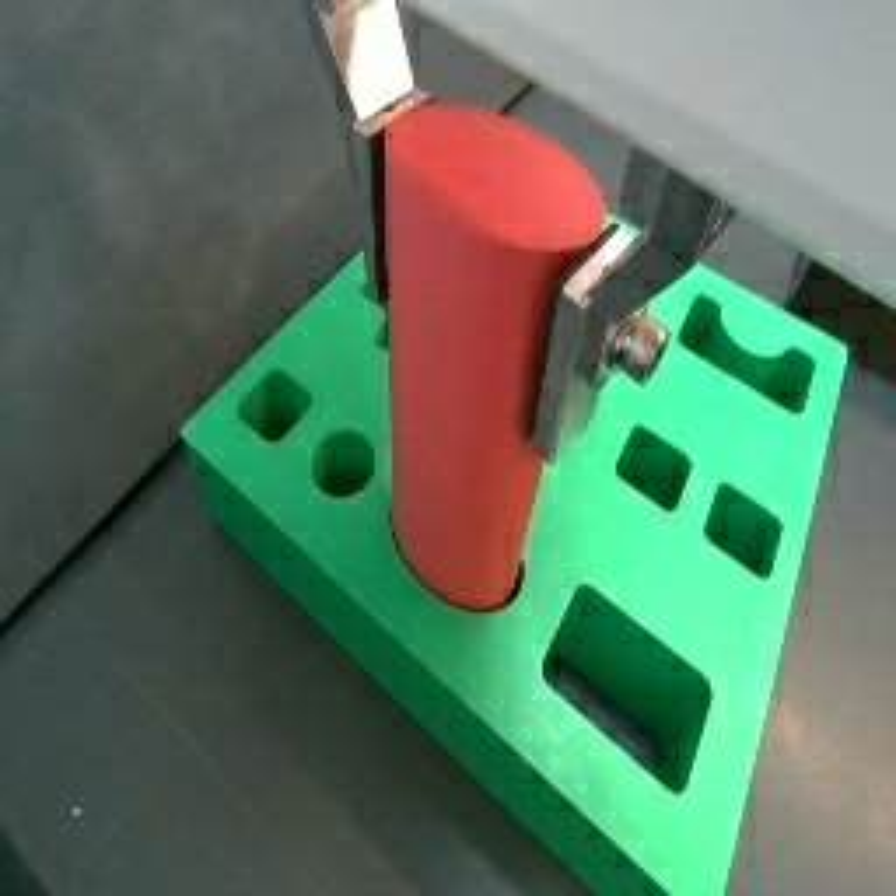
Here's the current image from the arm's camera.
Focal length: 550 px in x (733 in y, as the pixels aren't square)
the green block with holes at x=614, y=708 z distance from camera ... 24 centimeters
